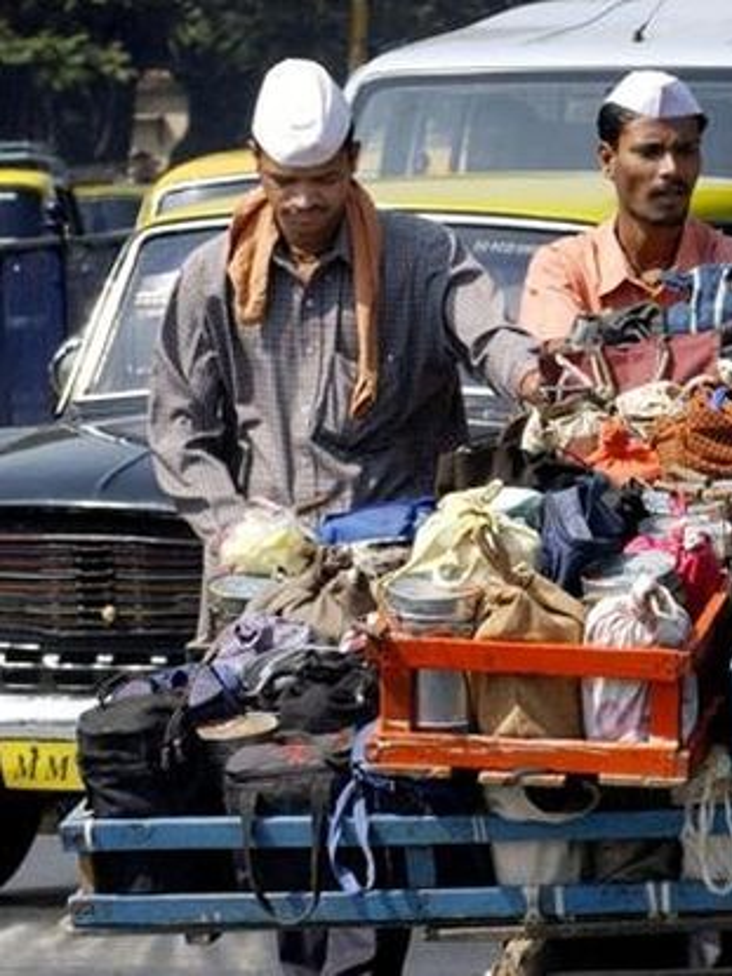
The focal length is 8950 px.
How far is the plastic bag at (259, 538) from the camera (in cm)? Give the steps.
Endpoints: (215, 549), (315, 549)
Physical size ~ 17.7 cm
Size in pixels = 315 - 215 = 100 px
Depth = focal length * physical size / size in pixels = 8950 * 17.7 / 100 = 1584.2 cm
